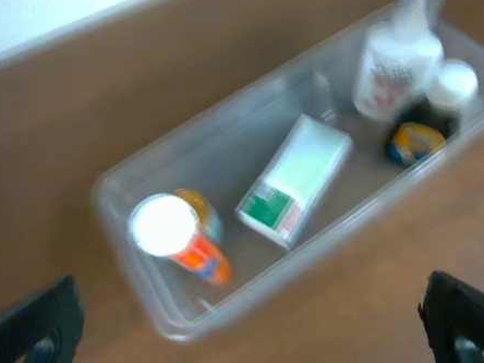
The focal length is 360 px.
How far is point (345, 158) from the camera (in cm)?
36.6
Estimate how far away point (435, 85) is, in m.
0.269
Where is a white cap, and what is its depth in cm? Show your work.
Position in the image: (164, 221)
Edges: (140, 247), (186, 202)
Apparent span = √((186 - 140)² + (247 - 202)²) = 64 px
True span ≈ 3.5 cm
Depth = focal length · true span / apparent span = 360 · 3.5 / 64 = 19.7 cm
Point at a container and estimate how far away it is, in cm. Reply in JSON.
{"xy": [209, 157], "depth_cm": 38.3}
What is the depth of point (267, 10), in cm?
48.6
